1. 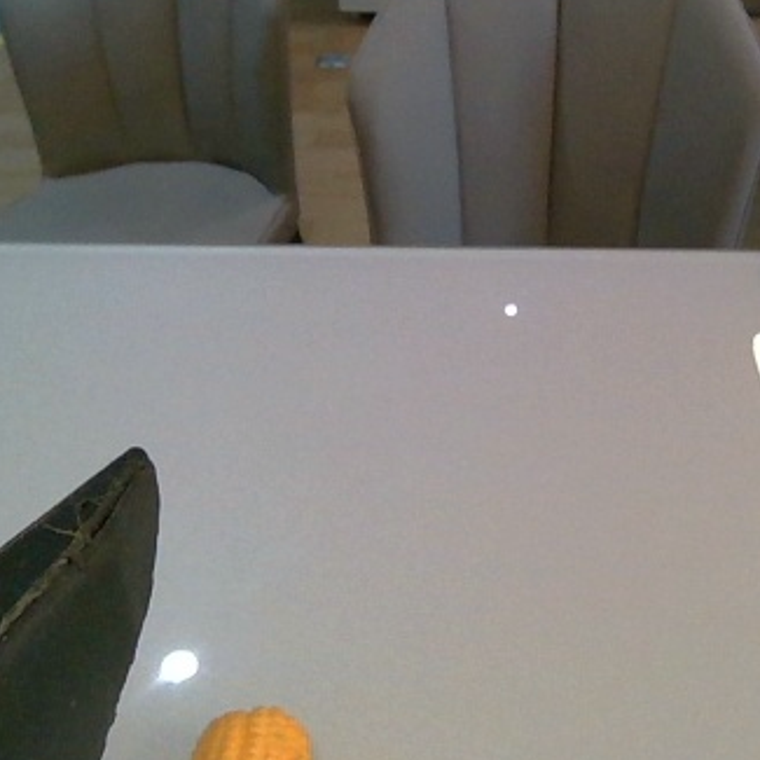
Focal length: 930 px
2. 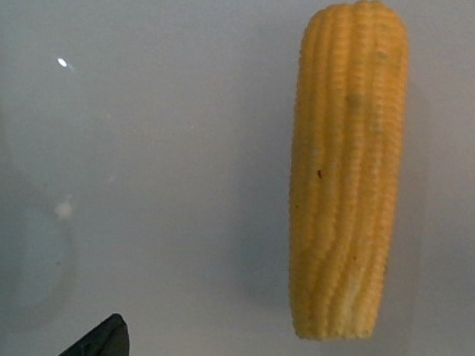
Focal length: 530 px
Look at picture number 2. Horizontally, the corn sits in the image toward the right.
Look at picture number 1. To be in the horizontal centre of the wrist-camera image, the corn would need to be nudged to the right.
